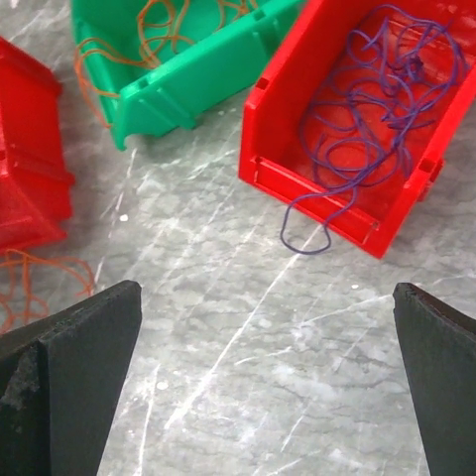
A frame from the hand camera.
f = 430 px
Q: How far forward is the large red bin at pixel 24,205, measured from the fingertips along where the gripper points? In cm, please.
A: 14.1cm along the approach axis.
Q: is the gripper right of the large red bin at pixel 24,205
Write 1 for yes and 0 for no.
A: 1
